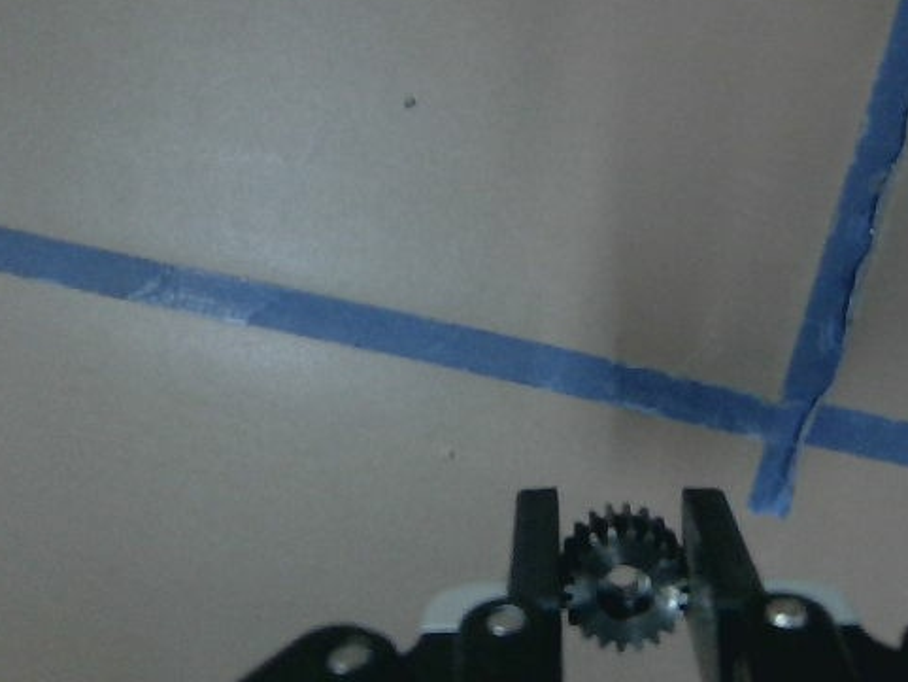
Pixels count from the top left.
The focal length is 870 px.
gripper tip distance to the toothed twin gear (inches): 0.6
